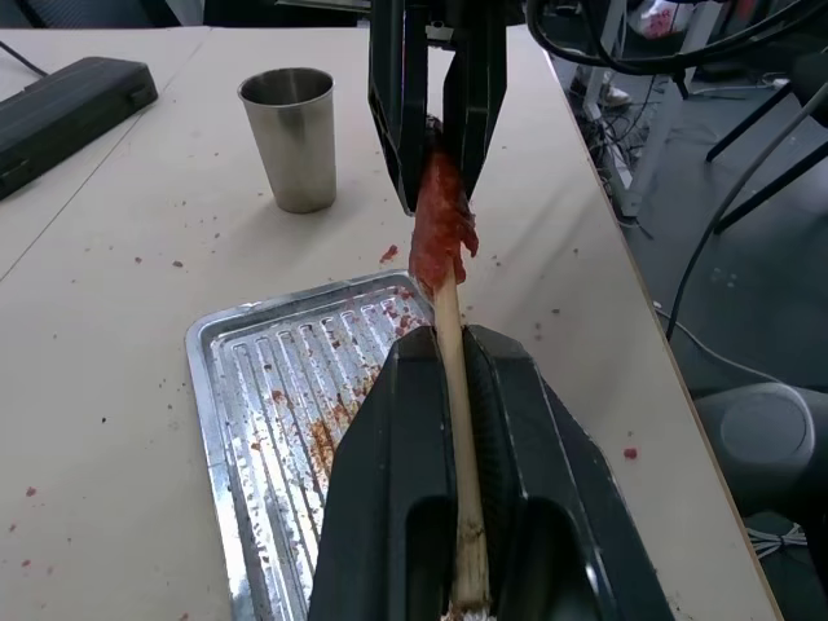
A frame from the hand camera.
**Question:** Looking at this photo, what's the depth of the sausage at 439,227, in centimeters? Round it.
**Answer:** Estimated at 12 cm.

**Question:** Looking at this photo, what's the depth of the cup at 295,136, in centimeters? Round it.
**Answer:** Estimated at 32 cm.

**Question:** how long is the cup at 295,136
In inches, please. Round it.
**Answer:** It's about 4 in long.

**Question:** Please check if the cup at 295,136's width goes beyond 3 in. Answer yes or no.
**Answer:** No.

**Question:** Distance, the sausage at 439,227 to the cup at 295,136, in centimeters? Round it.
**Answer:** That's roughly 24 cm.

